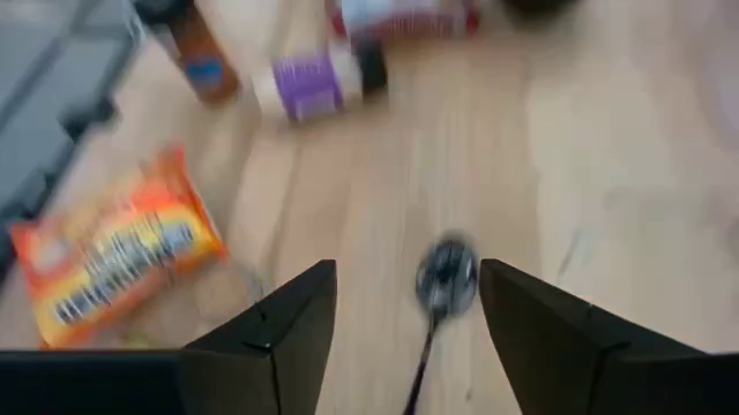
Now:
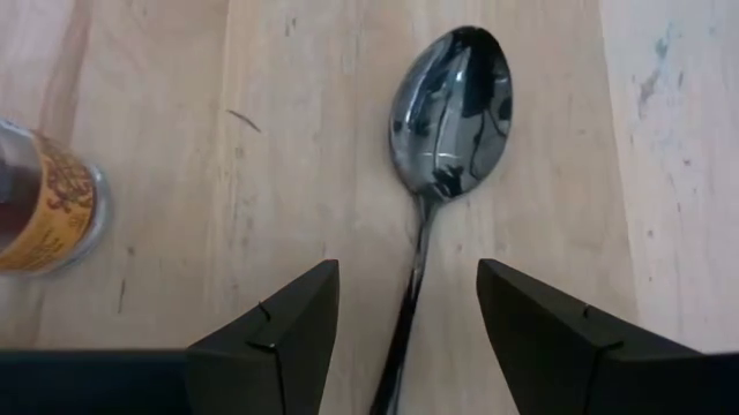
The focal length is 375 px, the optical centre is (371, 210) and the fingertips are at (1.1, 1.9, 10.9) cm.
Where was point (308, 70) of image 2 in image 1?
[381, 249]
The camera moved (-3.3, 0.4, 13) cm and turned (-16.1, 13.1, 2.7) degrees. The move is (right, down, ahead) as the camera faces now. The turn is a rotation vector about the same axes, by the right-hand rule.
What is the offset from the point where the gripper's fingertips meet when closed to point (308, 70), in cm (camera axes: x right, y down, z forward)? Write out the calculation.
Match in image 1: (381, 249)
Lens distortion: small
Corrected for the turn = (381, 249) rotated by (16.1, -13.1, -2.7) degrees = (293, 144)
Parallax in y = 144 - 70 = 74 px
Pixels from centre = 144 - 210 = -66 px
Depth = (focal length * move down - pixels from centre * move ahead) / parallax = (375 * 0.4 - (-66) * 13) / 74 = (150 - (-858)) / 74 = 1008 / 74 = 13.6 cm
Right of the camera = (x - centre x) * depth / focal length = (308 - 371) * 13.6 / 375 = -2.3 cm
Down from the camera = (y - centre y) * depth / focal length = (70 - 210) * 13.6 / 375 = -5.1 cm
From the fingertips = (right, down, depth) - fingertips = (-2.3, -5.1, 13.6) - (1.1, 1.9, 10.9) = (-3.4, -7.0, 2.7) cm
Would closing now pinch that exact spot? no
